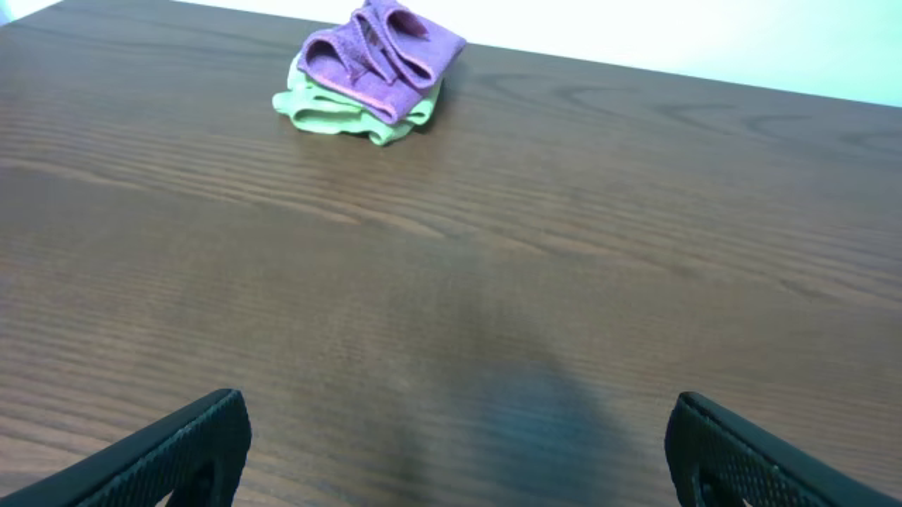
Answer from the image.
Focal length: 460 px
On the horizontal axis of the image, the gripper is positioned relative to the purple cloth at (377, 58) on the right.
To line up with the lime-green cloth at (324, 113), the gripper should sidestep left.
